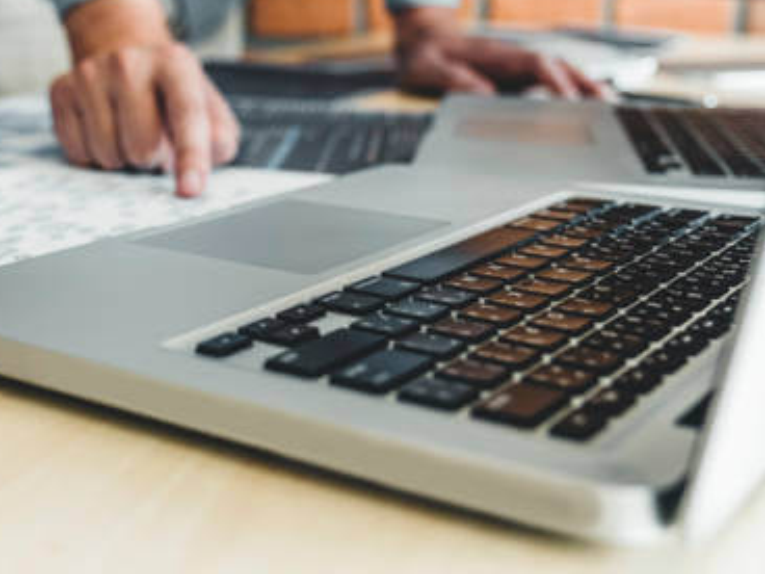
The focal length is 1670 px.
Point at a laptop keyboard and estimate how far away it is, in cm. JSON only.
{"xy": [524, 317], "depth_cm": 53.6}
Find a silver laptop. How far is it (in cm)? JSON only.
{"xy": [608, 142], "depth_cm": 86.8}
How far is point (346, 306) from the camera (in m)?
0.54
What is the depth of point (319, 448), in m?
0.48
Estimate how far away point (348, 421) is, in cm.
48.0
